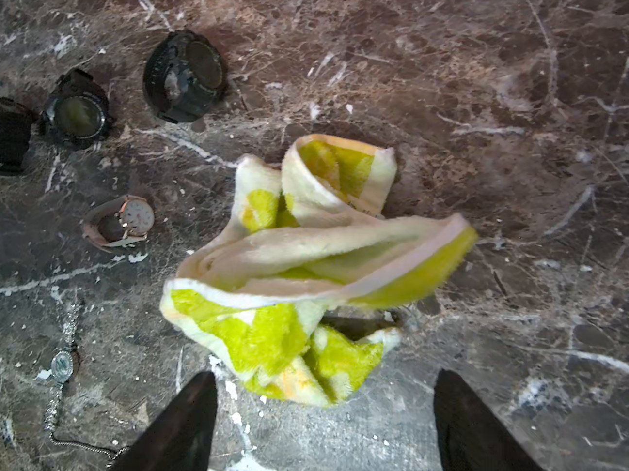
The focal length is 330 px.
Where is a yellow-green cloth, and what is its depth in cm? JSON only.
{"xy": [308, 251], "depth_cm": 19.0}
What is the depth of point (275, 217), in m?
0.24
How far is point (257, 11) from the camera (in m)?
0.31
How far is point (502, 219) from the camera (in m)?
0.23
